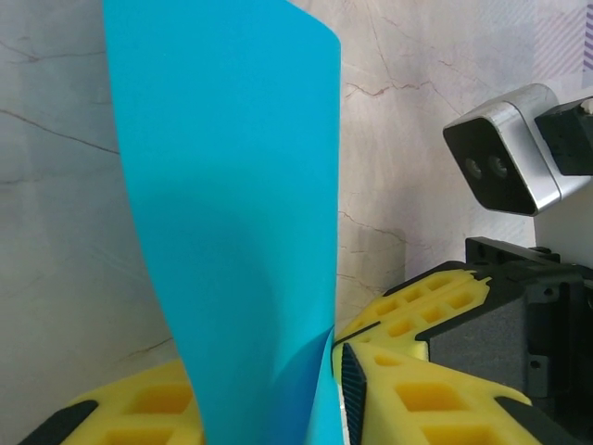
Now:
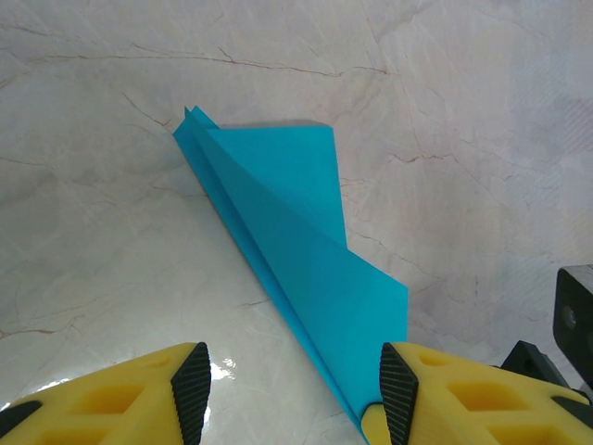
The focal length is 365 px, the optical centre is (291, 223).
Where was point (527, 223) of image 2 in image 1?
hidden
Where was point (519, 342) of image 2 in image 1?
moved
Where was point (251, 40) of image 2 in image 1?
out of view
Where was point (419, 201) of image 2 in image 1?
[393, 149]
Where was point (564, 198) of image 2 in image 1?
hidden
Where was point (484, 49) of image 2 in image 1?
out of view
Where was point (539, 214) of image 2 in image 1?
hidden
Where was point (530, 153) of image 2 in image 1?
[514, 77]
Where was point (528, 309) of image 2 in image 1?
hidden
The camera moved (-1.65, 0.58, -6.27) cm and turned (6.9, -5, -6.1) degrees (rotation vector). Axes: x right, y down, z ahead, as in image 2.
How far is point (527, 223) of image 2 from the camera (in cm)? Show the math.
Same point in image 1: hidden, so can't triangulate
Depth by eye ≈ 33.7 cm
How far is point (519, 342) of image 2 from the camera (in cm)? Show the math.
Same point in image 1: it moved, so can't triangulate
Depth by eye ≈ 19.6 cm
